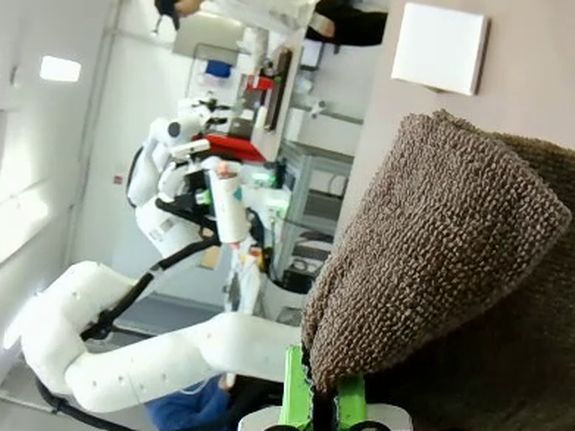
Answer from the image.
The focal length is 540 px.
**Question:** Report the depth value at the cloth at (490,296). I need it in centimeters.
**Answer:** 11.0 cm

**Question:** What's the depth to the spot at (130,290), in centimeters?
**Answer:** 105.1 cm

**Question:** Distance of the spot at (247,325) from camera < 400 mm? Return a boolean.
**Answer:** false

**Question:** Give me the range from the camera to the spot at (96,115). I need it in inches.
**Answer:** 204.6 in

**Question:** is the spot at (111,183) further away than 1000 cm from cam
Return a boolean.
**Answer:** false

